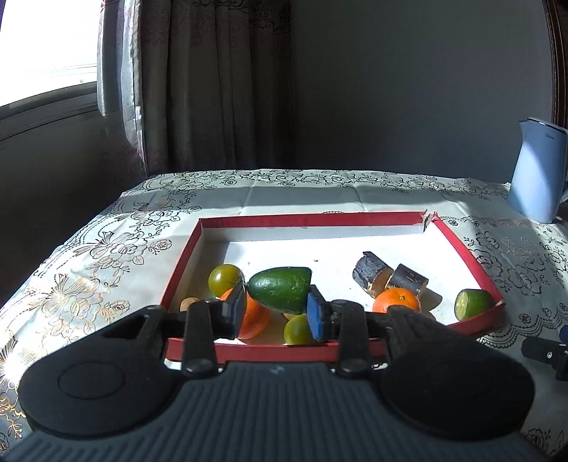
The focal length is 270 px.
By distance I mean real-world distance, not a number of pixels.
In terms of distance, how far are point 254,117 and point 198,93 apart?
29.3 cm

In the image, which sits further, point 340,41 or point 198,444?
point 340,41

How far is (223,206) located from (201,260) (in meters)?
0.156

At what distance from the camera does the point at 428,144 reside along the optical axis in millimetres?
1064

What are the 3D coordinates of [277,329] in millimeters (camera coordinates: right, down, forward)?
(0, 87, 212)

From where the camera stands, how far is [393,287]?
222 mm

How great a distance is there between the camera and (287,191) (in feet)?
1.598

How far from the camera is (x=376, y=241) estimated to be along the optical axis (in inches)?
12.80

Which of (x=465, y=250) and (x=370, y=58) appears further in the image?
(x=370, y=58)

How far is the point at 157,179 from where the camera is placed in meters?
0.600

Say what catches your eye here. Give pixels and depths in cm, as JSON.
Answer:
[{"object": "green round fruit", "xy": [224, 279], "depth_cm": 23.1}, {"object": "cut lime", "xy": [472, 303], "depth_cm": 18.4}, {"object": "small lime", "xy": [296, 330], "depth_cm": 17.7}, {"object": "red-rimmed tray", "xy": [185, 269], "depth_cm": 25.7}]

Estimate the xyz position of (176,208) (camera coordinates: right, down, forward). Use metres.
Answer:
(-0.176, -0.030, 0.439)

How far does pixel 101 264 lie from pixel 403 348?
349 mm

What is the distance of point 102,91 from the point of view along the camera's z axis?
0.542 metres

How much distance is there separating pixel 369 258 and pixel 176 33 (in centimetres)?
71.6

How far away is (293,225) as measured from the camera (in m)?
0.329

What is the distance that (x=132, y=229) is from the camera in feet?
1.216

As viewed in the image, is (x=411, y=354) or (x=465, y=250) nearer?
(x=411, y=354)
